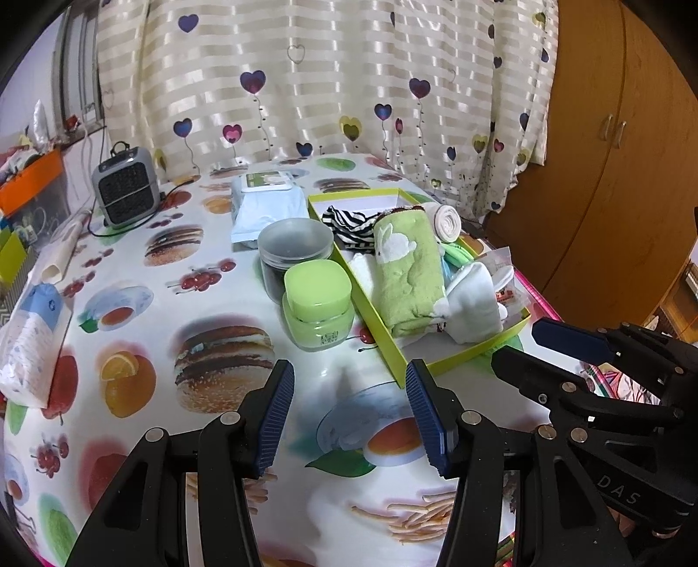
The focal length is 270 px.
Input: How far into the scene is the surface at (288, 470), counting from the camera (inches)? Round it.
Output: About 6 inches.
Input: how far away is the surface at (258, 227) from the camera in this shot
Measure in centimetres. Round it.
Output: About 29 centimetres.
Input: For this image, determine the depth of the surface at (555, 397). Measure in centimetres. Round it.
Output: About 8 centimetres.
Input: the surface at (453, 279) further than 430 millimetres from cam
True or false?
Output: False.
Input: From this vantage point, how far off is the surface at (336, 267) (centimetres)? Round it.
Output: About 21 centimetres.
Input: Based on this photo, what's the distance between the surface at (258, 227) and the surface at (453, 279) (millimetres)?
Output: About 213 millimetres.
